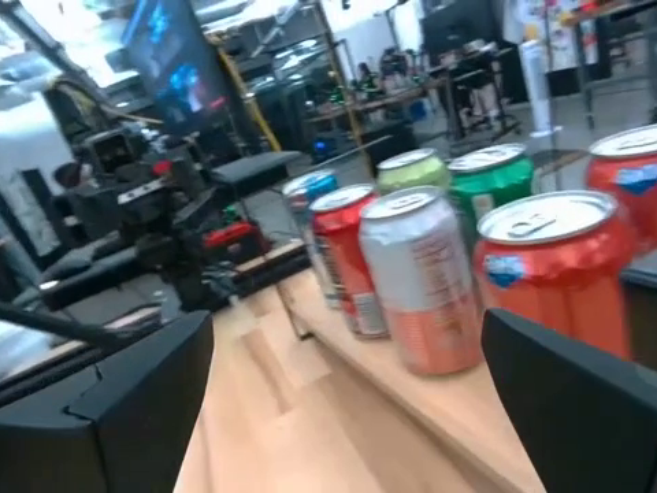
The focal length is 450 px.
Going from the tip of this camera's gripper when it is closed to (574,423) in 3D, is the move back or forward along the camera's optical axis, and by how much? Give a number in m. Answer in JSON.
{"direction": "back", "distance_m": 0.033}

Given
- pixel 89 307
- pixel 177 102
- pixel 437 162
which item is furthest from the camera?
pixel 177 102

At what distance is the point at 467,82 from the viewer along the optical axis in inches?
188.51

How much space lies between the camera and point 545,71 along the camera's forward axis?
171.21 inches

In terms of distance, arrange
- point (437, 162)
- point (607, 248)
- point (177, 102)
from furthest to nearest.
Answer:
1. point (177, 102)
2. point (437, 162)
3. point (607, 248)

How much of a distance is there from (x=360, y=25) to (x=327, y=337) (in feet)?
17.458

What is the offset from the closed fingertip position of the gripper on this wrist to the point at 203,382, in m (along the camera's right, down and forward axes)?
(-0.035, 0.012, -0.011)

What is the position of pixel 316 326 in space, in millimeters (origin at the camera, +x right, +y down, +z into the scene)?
(-12, 81, 444)

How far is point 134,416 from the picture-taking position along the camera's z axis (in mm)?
68

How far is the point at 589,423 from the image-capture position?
2.88 inches

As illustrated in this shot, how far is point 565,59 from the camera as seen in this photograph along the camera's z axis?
13.794 ft

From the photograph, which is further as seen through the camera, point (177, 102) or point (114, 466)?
point (177, 102)

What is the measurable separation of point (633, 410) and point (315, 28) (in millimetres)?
5530

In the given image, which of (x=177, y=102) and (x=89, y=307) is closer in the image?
(x=89, y=307)

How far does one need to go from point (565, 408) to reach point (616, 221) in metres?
0.126

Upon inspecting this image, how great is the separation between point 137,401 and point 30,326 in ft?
2.244

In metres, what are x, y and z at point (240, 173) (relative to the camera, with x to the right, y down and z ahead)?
(-0.226, -0.186, 1.119)

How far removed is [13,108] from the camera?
4.243 meters

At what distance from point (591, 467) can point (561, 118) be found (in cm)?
536.2

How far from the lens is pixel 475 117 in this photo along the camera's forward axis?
4896mm

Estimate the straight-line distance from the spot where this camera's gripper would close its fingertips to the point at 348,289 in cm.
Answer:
26.5

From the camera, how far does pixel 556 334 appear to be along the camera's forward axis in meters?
0.089

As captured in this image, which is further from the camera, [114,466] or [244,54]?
[244,54]

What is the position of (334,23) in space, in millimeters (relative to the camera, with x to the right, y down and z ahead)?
(64, -2523, 5001)

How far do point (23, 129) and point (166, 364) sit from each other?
5344 millimetres

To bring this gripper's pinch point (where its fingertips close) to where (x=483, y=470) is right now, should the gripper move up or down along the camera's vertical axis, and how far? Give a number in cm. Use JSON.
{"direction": "down", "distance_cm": 10.3}

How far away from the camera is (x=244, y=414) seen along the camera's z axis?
0.426m
